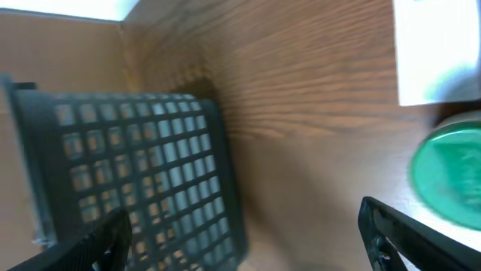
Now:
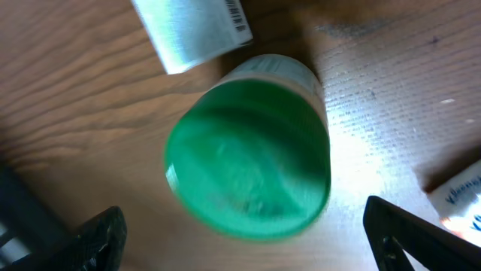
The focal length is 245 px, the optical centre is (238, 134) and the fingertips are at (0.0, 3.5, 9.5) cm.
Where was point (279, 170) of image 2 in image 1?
out of view
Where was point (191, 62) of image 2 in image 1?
[429, 101]
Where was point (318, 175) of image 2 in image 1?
out of view
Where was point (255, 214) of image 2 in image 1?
[470, 206]
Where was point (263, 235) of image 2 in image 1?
[469, 224]
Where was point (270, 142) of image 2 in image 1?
out of view
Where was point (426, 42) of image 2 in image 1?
out of view
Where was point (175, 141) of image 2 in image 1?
[429, 143]
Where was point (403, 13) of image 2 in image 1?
out of view
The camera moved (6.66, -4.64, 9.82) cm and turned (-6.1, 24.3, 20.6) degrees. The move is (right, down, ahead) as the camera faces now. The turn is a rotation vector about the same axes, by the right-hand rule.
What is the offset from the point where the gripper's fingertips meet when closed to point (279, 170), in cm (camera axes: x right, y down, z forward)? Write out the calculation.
Same point in image 1: out of view, so can't triangulate
Depth ≈ 8.6 cm
Right of the camera = (x - centre x) × depth / focal length = (279 - 238) × 8.6 / 245 = 1.4 cm
Down from the camera = (y - centre y) × depth / focal length = (170 - 134) × 8.6 / 245 = 1.3 cm
From the fingertips = (right, down, depth) - fingertips = (1.4, 1.3, 8.6) - (0.0, 3.5, 9.5) = (1.4, -2.2, -0.9) cm
Would closing now pinch that exact spot? no
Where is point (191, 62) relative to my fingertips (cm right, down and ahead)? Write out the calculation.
Same point in image 1: (429, 101)
Lens distortion: small
Without the rotation = (429, 101) rotated by (6.1, -24.3, -20.6) degrees = (279, 44)
Parallax in x = 279 - 191 = 88 px
Pixels from centre = 279 - 238 = 41 px
Depth = (focal length × move right - pixels from centre × move ahead) / parallax = (245 × 6.66 - 41 × 9.82) / 88 = (1631.7 - 402.62) / 88 = 1229.08 / 88 = 14.0 cm
Right of the camera = (x - centre x) × depth / focal length = (191 - 238) × 14.0 / 245 = -2.7 cm
Down from the camera = (y - centre y) × depth / focal length = (62 - 134) × 14.0 / 245 = -4.1 cm
From the fingertips = (right, down, depth) - fingertips = (-2.7, -4.1, 14.0) - (0.0, 3.5, 9.5) = (-2.7, -7.6, 4.5) cm
Would closing now pinch that exact spot? no
